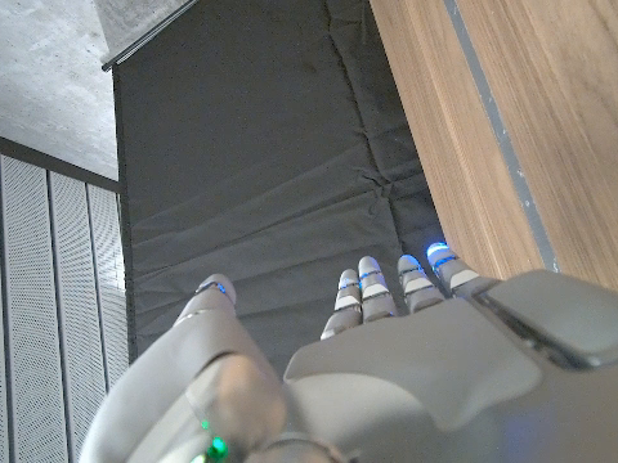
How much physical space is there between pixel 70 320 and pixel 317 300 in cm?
139.2

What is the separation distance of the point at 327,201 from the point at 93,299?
1.492 metres

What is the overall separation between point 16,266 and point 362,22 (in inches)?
63.10

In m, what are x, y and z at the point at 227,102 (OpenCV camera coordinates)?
(-0.234, -0.337, 0.827)

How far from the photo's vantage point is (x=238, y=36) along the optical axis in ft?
2.784

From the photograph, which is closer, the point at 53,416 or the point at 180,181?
the point at 180,181

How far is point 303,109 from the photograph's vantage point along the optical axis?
72.5 cm

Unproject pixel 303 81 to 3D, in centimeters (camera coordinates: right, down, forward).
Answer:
(-1.5, -34.5, 73.6)

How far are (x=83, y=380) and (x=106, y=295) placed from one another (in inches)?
15.98

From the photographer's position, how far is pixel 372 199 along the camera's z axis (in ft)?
2.059

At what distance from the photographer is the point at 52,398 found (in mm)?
1185

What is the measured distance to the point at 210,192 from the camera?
0.798 m

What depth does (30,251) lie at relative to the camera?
1.278 m

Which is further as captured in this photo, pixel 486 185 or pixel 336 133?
pixel 336 133

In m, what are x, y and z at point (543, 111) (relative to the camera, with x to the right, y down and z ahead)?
(0.153, -0.072, 0.192)

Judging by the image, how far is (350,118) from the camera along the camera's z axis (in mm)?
670

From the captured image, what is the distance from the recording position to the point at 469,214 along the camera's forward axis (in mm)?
357

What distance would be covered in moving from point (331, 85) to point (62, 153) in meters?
1.555

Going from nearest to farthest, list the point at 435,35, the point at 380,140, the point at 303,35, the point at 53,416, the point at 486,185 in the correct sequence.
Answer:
the point at 486,185, the point at 435,35, the point at 380,140, the point at 303,35, the point at 53,416

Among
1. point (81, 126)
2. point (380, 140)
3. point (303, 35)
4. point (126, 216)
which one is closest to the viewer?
point (380, 140)

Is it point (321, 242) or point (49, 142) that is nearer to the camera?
point (321, 242)

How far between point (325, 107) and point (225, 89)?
0.325 m

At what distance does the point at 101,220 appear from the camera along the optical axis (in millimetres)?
1649
